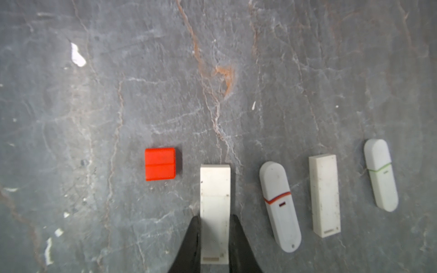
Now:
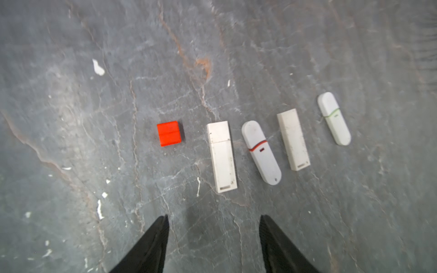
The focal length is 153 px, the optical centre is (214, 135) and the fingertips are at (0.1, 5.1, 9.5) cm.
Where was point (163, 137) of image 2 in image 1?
[150, 170]
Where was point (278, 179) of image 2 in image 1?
[296, 246]
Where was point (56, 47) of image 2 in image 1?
[21, 16]
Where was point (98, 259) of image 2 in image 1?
out of view
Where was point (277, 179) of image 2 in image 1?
[295, 246]
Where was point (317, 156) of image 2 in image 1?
[349, 218]
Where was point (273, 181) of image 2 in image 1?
[289, 248]
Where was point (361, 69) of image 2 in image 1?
[425, 114]
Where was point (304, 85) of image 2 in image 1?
[351, 124]
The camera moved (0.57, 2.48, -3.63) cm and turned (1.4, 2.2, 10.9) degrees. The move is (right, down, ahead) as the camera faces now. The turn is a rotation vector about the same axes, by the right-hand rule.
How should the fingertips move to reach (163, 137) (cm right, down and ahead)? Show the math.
In image 1: (150, 170)
Lens distortion: small
With the camera's turn undone = (150, 170) rotated by (-1.4, -2.2, -10.9) degrees = (151, 187)
Shift in y = 187 - 137 = 50 px
Pixels from centre = 187 - 135 = 52 px
Depth = (focal length × move down - pixels from centre × move ahead) / shift = (153 × 2.48 - 52 × (-3.63)) / 50 = (379.44 - (-188.76)) / 50 = 568.2 / 50 = 11.4 cm
Right of the camera = (x - centre x) × depth / focal length = (163 - 214) × 11.4 / 153 = -3.8 cm
Down from the camera = (y - centre y) × depth / focal length = (137 - 135) × 11.4 / 153 = 0.1 cm
Offset = (right, down, depth) - fingertips = (-3.8, 0.1, 11.4) - (0.1, 5.1, 9.5) = (-3.9, -5.0, 1.9) cm
Between the fingers? no
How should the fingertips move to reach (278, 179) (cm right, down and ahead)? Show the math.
In image 1: (296, 246)
Lens distortion: small
With the camera's turn undone = (296, 246) rotated by (-1.4, -2.2, -10.9) degrees = (309, 232)
Shift in y = 232 - 179 = 53 px
Pixels from centre = 232 - 135 = 97 px
Depth = (focal length × move down - pixels from centre × move ahead) / shift = (153 × 2.48 - 97 × (-3.63)) / 53 = (379.44 - (-352.11)) / 53 = 731.55 / 53 = 13.8 cm
Right of the camera ≈ 5.8 cm
Down from the camera ≈ 3.7 cm
Offset = (right, down, depth) - fingertips = (5.8, 3.7, 13.8) - (0.1, 5.1, 9.5) = (5.7, -1.4, 4.3) cm
Between the fingers? no
